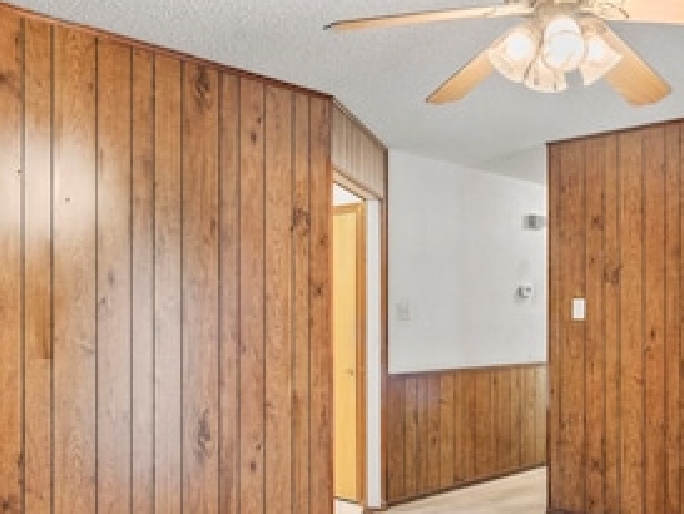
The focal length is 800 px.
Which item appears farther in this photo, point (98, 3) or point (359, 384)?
point (359, 384)

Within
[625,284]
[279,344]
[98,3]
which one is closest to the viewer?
[98,3]

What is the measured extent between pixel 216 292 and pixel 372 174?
67.7 inches

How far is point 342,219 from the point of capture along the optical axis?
18.0 ft

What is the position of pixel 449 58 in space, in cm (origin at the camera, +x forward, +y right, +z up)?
(334, 46, 81)

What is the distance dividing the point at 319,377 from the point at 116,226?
1.24 meters

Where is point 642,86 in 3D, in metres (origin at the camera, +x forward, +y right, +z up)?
(2.45, 0.95, 0.53)

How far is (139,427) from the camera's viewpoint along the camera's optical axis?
129 inches

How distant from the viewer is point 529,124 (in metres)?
4.49

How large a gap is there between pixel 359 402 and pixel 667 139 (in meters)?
2.48

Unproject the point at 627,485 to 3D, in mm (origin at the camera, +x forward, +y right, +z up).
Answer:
(4457, 1681, -1341)

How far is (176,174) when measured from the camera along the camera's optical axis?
3.47 m

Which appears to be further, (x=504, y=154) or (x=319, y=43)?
(x=504, y=154)

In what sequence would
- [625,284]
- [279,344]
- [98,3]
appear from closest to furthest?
[98,3] < [279,344] < [625,284]

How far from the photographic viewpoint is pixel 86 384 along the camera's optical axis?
10.3 feet

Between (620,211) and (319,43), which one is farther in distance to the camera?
(620,211)

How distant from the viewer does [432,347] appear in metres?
5.50

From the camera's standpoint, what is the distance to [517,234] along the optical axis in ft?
20.5

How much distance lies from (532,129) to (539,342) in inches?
92.0

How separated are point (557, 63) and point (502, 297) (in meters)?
4.15

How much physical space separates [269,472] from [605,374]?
2.15 meters

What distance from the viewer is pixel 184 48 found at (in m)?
3.42

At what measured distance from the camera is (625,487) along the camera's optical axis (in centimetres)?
447
